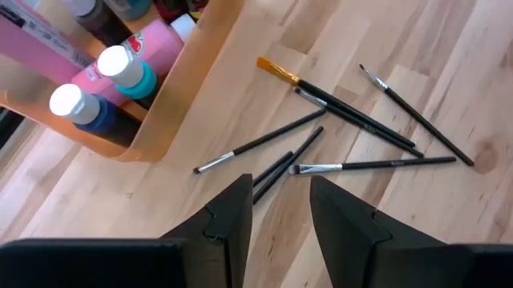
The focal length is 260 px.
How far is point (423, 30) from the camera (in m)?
0.279
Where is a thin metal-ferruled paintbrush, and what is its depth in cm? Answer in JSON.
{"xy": [264, 63], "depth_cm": 28.7}
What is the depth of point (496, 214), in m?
0.226
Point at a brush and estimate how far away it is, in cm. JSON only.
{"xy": [300, 169], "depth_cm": 25.4}
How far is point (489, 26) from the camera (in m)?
0.270
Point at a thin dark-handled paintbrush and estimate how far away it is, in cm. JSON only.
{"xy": [390, 93], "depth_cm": 26.2}
